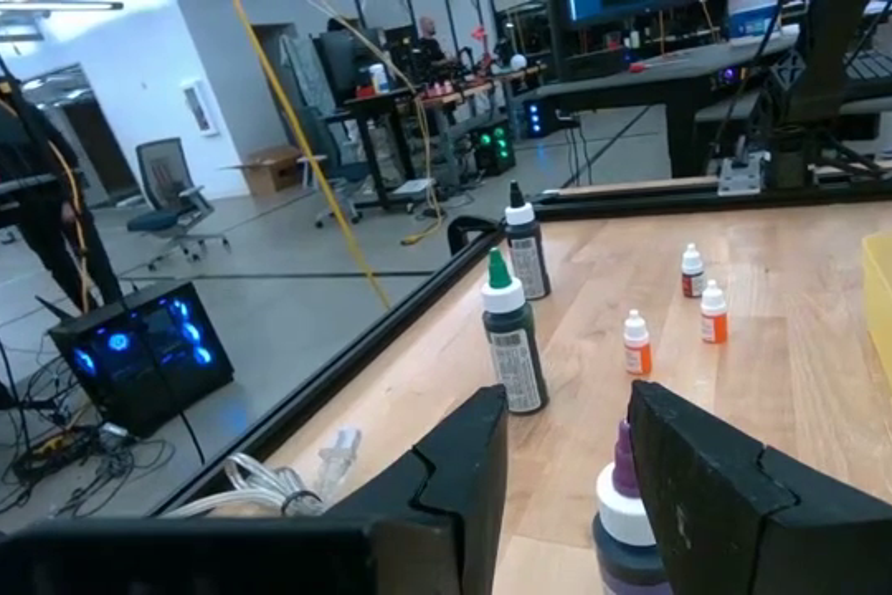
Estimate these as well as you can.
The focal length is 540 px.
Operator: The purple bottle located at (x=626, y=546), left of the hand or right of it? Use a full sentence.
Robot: To reach the purple bottle located at (x=626, y=546), the hand has to go right.
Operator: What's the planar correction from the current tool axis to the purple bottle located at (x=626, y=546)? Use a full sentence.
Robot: The in-plane displacement from the gripper axis to the purple bottle located at (x=626, y=546) amounts to 3.5cm right and 11.1cm down.
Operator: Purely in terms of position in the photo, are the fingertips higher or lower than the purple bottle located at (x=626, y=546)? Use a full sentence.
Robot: In the photo, the fingertips appear higher than the purple bottle located at (x=626, y=546).
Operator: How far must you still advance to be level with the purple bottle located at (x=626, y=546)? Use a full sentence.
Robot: Depth-wise, along the approach, the purple bottle located at (x=626, y=546) lies in front of the fingers by 7.3cm.
